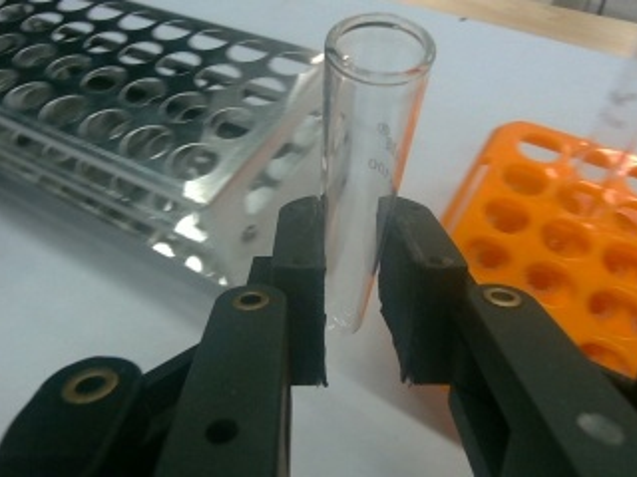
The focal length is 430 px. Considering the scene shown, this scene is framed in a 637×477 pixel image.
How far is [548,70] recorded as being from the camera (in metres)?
0.306

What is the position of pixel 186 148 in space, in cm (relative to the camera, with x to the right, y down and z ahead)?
(-5.0, -3.4, 16.5)

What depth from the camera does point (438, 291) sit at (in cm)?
7.8

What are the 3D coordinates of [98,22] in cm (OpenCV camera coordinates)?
(-11.4, -11.2, 22.4)

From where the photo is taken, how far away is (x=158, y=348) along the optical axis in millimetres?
195

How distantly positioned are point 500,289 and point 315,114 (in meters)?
0.142

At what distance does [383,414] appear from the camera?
0.174 metres

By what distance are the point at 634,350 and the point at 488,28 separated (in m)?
0.292

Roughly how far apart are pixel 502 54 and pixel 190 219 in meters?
0.270

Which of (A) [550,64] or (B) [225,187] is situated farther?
(A) [550,64]

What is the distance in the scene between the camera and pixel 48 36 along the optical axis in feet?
0.712

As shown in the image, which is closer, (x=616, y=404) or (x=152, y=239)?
(x=616, y=404)

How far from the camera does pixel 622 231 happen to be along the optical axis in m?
0.164

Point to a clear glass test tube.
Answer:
[367,169]

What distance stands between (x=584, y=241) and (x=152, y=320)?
0.187m

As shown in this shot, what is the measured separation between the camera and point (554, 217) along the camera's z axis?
0.551ft

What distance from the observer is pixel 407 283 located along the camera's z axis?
82 millimetres

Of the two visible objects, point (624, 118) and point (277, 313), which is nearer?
point (277, 313)
